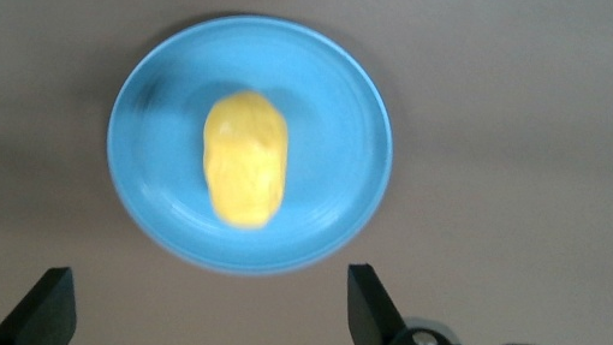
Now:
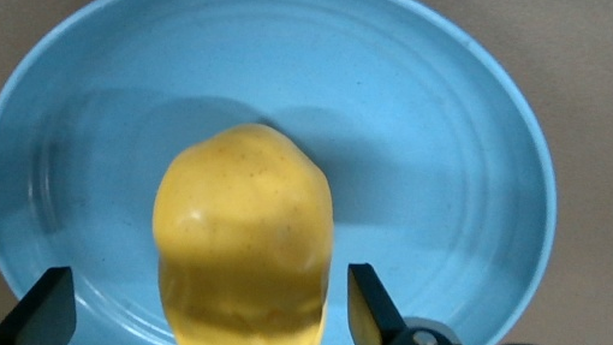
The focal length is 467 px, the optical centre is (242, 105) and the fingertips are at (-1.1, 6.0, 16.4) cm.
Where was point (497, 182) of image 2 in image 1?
[368, 127]
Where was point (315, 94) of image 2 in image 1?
[281, 80]
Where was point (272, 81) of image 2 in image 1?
[260, 73]
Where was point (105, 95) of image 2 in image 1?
[176, 77]
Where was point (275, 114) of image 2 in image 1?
[261, 90]
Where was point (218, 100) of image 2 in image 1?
[233, 83]
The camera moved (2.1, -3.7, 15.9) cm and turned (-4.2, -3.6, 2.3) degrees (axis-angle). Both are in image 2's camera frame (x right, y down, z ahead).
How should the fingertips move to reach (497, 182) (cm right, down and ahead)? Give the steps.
Match in image 1: (368, 127)
Lens distortion: small
Corrected for the turn = (368, 127) rotated by (4.2, 3.6, -2.3) degrees = (400, 87)
Disparity in x = 400 − 497 = -97 px
Pixels from centre = 400 − 242 = 158 px
Depth = (focal length × move right − pixels from centre × move ahead) / disparity = (467 × 2.1 − 158 × 15.9) / (-97) = (980.7 − 2512.2) / (-97) = -1531.5 / (-97) = 15.8 cm
Right of the camera = (x − centre x) × depth / focal length = (497 − 242) × 15.8 / 467 = 8.6 cm
Down from the camera = (y − centre y) × depth / focal length = (182 − 105) × 15.8 / 467 = 2.6 cm
Offset = (right, down, depth) − fingertips = (8.6, 2.6, 15.8) − (-1.1, 6.0, 16.4) = (9.7, -3.4, -0.6) cm
Would closing now pinch that exact spot? no
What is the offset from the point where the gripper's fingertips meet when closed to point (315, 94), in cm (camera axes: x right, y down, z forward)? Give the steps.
Match in image 1: (281, 80)
Lens distortion: small
Corrected for the turn = (281, 80) rotated by (4.2, 3.6, -2.3) degrees = (309, 43)
Disparity in y = 43 − 94 = -51 px
Pixels from centre = 43 − 105 = -62 px
Depth = (focal length × move down − pixels from centre × move ahead) / disparity = (467 × (-3.7) − (-62) × 15.9) / (-51) = (-1727.9 − (-985.8)) / (-51) = -742.1 / (-51) = 14.6 cm
Right of the camera = (x − centre x) × depth / focal length = (315 − 242) × 14.6 / 467 = 2.3 cm
Down from the camera = (y − centre y) × depth / focal length = (94 − 105) × 14.6 / 467 = -0.3 cm
Offset = (right, down, depth) − fingertips = (2.3, -0.3, 14.6) − (-1.1, 6.0, 16.4) = (3.4, -6.3, -1.8) cm
Would closing now pinch that exact spot? no
